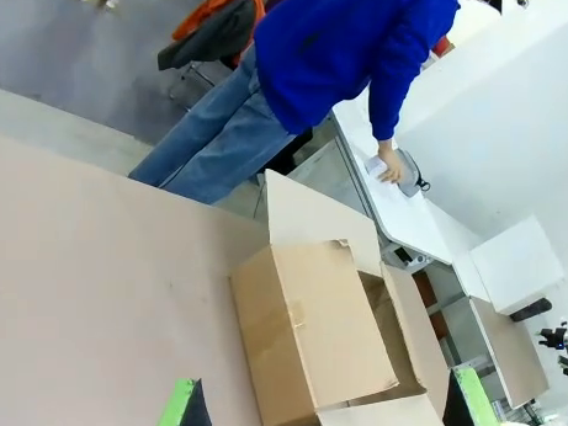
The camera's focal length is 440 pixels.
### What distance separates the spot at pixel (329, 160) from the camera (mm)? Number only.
2621

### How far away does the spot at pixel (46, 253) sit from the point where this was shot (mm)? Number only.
482

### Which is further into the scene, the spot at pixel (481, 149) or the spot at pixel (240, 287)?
spot at pixel (481, 149)

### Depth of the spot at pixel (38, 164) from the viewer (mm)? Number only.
541

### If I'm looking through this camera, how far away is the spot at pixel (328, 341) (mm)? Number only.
577

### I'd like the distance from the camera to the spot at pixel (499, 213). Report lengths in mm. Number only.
3248

